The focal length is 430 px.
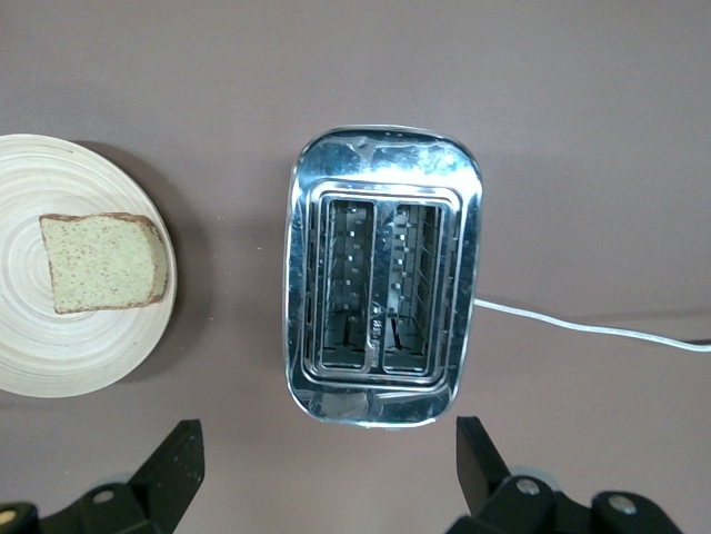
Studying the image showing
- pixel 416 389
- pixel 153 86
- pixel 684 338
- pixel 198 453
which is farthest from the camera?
pixel 684 338

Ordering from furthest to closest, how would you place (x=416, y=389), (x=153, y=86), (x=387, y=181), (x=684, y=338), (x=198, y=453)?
(x=684, y=338), (x=153, y=86), (x=416, y=389), (x=387, y=181), (x=198, y=453)

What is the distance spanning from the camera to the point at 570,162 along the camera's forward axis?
498 mm

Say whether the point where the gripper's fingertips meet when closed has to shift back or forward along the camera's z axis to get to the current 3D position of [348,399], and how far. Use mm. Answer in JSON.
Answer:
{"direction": "forward", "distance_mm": 198}

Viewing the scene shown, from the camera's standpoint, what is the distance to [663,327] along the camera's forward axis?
0.533 metres

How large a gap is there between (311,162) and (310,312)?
11.8 cm

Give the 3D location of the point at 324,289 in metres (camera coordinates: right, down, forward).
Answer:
(-0.027, 0.017, 0.350)

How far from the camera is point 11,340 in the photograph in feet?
1.735

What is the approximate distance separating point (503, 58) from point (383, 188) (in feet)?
0.890

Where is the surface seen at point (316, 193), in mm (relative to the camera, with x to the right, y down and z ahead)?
(-32, -58, 329)

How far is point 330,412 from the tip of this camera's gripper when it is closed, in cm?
21.0

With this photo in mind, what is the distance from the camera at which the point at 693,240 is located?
0.513 metres

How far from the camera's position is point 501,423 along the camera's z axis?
559mm

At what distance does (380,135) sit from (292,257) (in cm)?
11.6

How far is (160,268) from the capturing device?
1.569 ft

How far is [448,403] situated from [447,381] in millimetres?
20

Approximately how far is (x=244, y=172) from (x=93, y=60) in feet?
0.687

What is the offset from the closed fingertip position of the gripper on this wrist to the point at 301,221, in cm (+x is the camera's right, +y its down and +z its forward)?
(-3.3, -9.6, 17.1)

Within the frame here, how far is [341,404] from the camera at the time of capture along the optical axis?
14.28 inches

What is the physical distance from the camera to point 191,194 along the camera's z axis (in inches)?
20.04

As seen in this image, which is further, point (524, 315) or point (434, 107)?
point (524, 315)

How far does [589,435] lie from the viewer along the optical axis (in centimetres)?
56.2

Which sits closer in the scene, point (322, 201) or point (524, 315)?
point (322, 201)

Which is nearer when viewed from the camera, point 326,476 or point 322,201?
point 322,201

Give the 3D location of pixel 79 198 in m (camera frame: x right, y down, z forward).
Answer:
(-0.322, -0.081, 0.493)

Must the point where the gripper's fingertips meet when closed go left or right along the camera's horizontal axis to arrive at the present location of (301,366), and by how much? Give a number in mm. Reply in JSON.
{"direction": "left", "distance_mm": 36}

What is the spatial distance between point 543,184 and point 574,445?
0.346m
